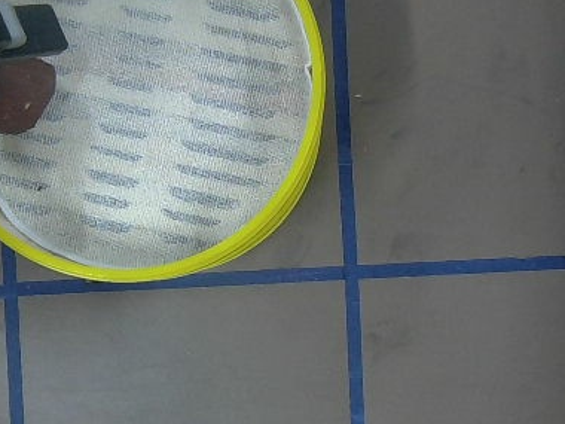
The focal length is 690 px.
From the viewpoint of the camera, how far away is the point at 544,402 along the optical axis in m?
0.477

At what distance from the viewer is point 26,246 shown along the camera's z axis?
1.228ft

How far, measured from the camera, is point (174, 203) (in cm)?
40.9

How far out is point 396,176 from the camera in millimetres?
486

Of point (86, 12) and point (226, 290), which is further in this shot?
point (226, 290)

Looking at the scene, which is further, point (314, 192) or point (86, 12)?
point (314, 192)

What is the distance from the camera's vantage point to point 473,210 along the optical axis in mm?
483

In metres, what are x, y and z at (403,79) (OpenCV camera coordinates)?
(0.086, -0.094, 0.487)

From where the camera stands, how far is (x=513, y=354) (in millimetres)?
479

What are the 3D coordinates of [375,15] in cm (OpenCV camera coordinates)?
(6.6, -13.9, 48.9)

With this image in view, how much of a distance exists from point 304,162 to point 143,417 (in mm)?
231

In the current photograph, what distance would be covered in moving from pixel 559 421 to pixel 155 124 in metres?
0.344

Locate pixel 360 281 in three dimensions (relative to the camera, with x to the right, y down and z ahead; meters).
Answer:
(0.056, 0.050, 0.486)

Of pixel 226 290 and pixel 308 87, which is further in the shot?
pixel 226 290

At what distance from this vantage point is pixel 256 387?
488 millimetres

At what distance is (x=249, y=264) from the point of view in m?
0.491

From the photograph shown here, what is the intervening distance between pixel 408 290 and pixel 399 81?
149 mm

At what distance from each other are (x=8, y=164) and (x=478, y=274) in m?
0.316

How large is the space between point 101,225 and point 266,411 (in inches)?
7.17

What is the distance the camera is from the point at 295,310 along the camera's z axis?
488mm

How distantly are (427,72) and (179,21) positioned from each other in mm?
181
